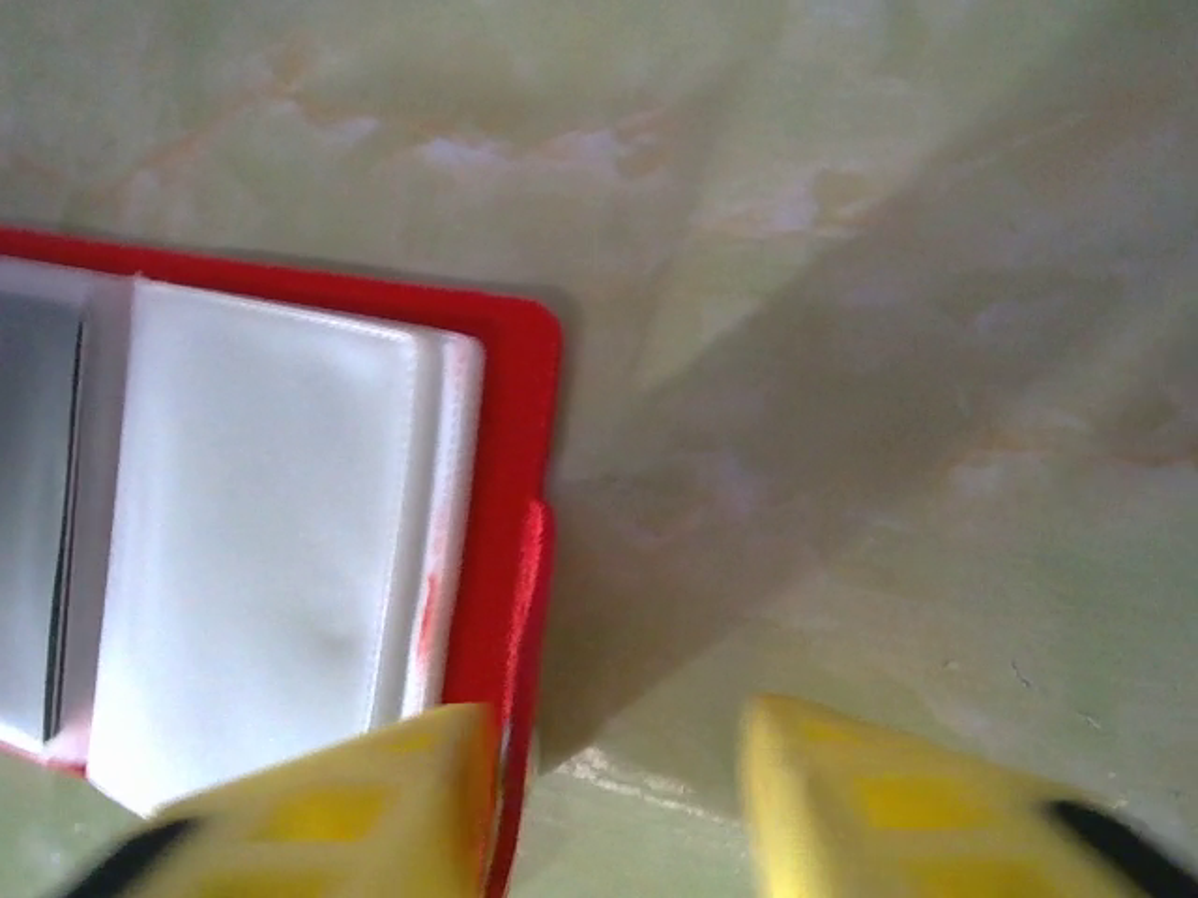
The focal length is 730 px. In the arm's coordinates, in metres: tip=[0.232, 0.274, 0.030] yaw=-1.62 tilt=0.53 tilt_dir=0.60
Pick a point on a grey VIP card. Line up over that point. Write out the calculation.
Grey VIP card: pixel (40, 328)
Going straight down, the gripper lands at: (659, 685)
Offset right in the picture ≈ -0.115 m
Offset up in the picture ≈ 0.062 m
Picture right, in the arm's axes = (cos(yaw), sin(yaw)) = (cos(-1.62), sin(-1.62)) = (-0.049, -0.999)
Picture up, in the arm's axes = (-sin(yaw), cos(yaw)) = (0.999, -0.049)
Move = offset right * picture right + offset up * picture up = -0.115 * (-0.049, -0.999) + 0.062 * (0.999, -0.049) = (0.068, 0.112) m
New position = tip + move = (0.232, 0.274) + (0.068, 0.112) = (0.300, 0.386) m
Length of the move = sqrt(0.068^2 + 0.112^2) = 0.131 m
Lined up to begin with (within 0.02 m)? 0.131 >= 0.02, so no
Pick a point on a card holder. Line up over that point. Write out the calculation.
Card holder: pixel (296, 440)
Going straight down, the gripper lands at: (659, 685)
Offset right in the picture ≈ -0.060 m
Offset up in the picture ≈ 0.039 m
Picture right, in the arm's axes = (cos(yaw), sin(yaw)) = (cos(-1.62), sin(-1.62)) = (-0.049, -0.999)
Picture up, in the arm's axes = (-sin(yaw), cos(yaw)) = (0.999, -0.049)
Move = offset right * picture right + offset up * picture up = -0.060 * (-0.049, -0.999) + 0.039 * (0.999, -0.049) = (0.042, 0.058) m
New position = tip + move = (0.232, 0.274) + (0.042, 0.058) = (0.274, 0.332) m
Length of the move = sqrt(0.042^2 + 0.058^2) = 0.072 m
Lined up to begin with (within 0.02 m)? 0.072 >= 0.02, so no
